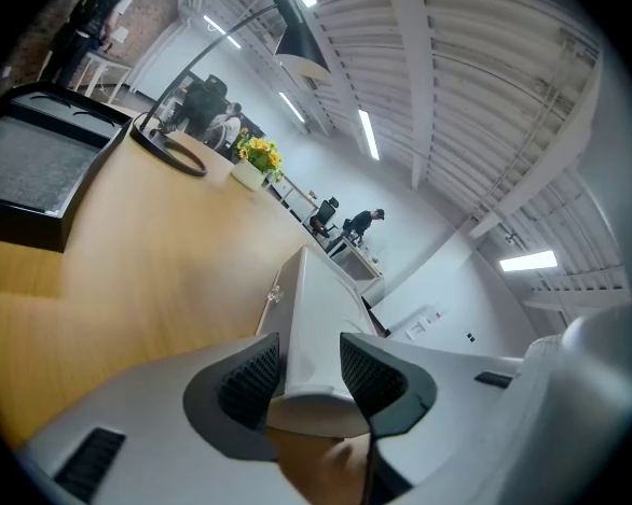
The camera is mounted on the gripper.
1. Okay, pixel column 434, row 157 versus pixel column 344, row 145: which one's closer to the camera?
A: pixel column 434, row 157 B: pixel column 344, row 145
A: pixel column 434, row 157
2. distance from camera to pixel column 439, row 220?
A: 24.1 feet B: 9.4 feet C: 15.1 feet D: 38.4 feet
B: 9.4 feet
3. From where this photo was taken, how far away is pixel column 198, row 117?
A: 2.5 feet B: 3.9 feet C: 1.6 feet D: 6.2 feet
B: 3.9 feet
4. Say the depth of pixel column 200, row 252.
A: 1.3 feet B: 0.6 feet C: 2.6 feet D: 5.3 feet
B: 0.6 feet
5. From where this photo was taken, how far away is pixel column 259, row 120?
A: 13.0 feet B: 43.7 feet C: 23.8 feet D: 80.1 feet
A: 13.0 feet
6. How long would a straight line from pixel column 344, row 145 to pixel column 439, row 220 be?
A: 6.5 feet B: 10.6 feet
B: 10.6 feet
